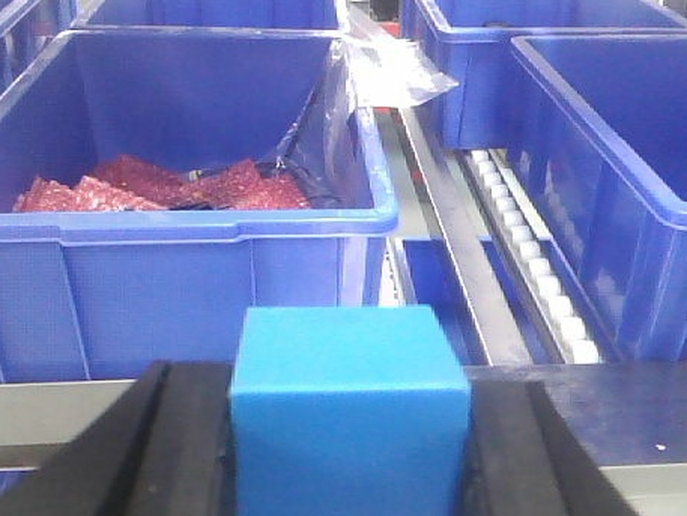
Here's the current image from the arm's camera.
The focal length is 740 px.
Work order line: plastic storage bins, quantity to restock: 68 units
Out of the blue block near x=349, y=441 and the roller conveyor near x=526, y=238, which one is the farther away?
the roller conveyor

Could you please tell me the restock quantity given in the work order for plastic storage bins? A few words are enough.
68 units

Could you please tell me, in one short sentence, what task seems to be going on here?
A gripper seems to be holding a blue block near some storage bins on a rack.

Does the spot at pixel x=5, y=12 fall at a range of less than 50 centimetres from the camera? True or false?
false

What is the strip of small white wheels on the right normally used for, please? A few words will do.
Letting bins roll or slide along

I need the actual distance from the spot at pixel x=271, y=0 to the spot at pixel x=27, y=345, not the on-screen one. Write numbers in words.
ninety centimetres

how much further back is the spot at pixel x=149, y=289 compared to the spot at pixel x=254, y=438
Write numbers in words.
forty-five centimetres

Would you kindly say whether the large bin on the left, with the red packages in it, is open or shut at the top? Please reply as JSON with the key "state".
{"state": "open"}

